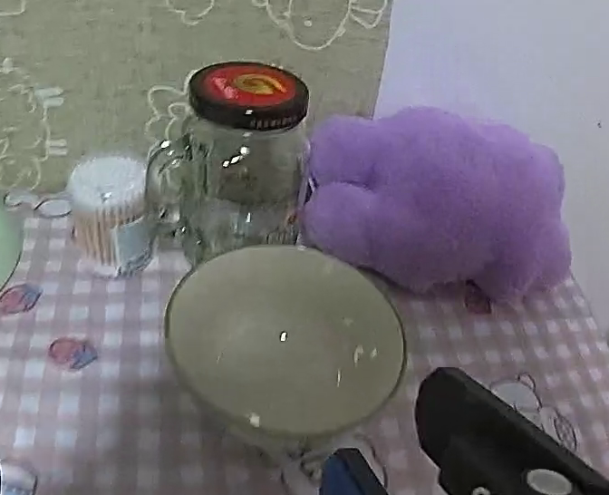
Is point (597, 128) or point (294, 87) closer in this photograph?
point (294, 87)

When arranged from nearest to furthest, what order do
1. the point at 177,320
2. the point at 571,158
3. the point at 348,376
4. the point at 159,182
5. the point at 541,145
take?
the point at 177,320
the point at 348,376
the point at 159,182
the point at 541,145
the point at 571,158

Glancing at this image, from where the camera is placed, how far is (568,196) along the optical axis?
52.1 centimetres

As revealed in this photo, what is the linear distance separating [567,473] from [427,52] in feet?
1.261

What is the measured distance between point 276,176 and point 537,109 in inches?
10.43

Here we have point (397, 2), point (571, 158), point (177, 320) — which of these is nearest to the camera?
point (177, 320)

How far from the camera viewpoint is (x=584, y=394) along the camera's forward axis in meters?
0.377

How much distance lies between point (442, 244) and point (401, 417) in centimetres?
12.7

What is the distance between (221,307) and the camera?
0.307m

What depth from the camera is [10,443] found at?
26.9 centimetres

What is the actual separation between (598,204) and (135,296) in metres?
0.468

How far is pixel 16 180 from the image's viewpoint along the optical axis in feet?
1.412

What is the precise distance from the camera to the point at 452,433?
0.336ft

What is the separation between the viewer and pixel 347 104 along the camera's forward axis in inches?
17.00

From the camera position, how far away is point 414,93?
0.432m

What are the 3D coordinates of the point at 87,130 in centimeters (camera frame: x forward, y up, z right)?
(41.2, 9.6, -16.8)

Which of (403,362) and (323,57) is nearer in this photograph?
(403,362)

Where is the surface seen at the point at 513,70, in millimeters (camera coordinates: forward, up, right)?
(425, 145, 179)

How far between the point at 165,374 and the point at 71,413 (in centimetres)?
6.3

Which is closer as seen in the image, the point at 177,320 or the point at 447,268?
the point at 177,320

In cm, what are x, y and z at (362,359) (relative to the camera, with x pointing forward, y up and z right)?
(30.7, -6.1, 3.3)

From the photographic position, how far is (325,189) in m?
0.406

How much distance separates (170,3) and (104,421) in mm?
282
